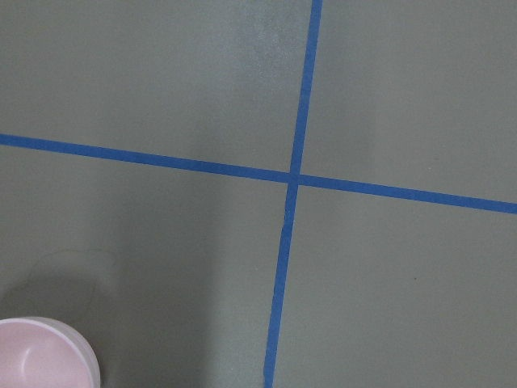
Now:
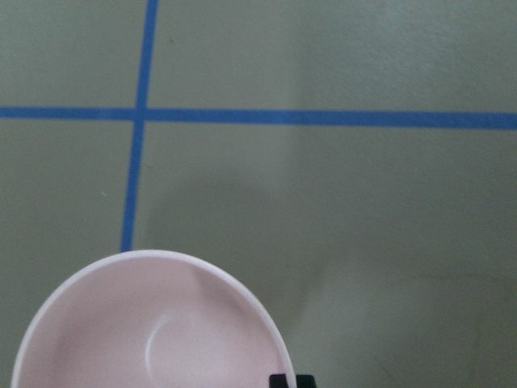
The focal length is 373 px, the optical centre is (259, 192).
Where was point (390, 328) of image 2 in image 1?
out of view
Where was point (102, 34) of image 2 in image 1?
out of view
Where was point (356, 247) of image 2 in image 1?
out of view
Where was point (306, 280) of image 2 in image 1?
out of view
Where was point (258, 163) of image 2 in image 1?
out of view
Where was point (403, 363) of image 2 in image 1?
out of view
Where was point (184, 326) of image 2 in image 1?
out of view
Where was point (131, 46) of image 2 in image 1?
out of view
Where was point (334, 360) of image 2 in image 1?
out of view
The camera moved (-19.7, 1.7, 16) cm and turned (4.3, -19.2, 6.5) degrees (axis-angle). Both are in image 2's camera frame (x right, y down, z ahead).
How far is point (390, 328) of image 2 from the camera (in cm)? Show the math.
Same point in image 1: out of view, so can't triangulate
Estimated depth ≈ 23.6 cm
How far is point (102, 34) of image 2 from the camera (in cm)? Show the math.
Same point in image 1: out of view, so can't triangulate
Estimated depth ≈ 32.2 cm
